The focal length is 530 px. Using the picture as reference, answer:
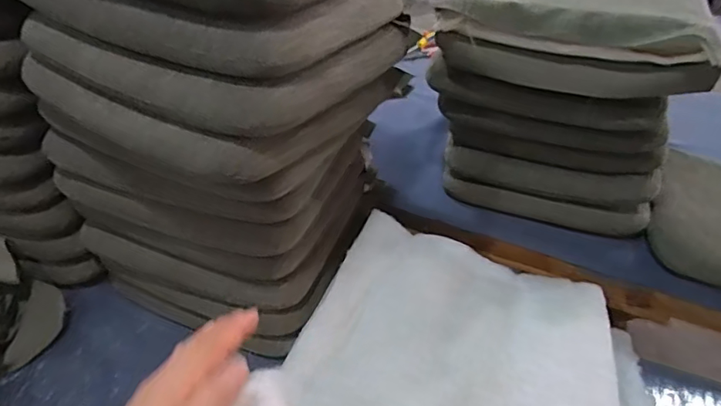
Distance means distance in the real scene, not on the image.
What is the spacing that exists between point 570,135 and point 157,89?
2.461 ft

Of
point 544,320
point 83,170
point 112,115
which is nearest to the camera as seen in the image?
point 112,115

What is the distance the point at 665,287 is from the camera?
3.587 feet

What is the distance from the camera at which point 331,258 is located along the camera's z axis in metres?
1.01

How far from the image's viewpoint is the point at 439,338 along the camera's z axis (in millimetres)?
932

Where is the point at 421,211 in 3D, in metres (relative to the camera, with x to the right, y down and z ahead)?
(0.137, 0.019, 1.182)

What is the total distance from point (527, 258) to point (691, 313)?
0.36 metres

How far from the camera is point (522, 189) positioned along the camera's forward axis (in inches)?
44.80

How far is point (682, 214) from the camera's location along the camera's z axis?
1221 mm

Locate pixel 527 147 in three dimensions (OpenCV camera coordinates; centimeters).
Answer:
(34.2, -11.4, 108.8)

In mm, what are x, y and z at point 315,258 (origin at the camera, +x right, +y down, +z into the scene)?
(-83, 103, 959)

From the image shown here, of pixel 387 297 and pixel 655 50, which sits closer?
pixel 655 50

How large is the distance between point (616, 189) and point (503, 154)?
240 mm

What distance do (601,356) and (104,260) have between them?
0.95 metres

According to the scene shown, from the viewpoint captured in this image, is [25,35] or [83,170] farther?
[83,170]

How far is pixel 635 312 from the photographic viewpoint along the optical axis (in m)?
1.15

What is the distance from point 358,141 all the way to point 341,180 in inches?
4.17

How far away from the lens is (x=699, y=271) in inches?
40.76

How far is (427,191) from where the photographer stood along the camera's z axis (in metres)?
1.21

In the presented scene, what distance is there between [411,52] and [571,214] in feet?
2.88

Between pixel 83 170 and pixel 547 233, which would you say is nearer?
pixel 83 170

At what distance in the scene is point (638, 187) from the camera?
1075 mm

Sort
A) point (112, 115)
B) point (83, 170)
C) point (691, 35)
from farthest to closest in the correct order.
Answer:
point (83, 170), point (691, 35), point (112, 115)
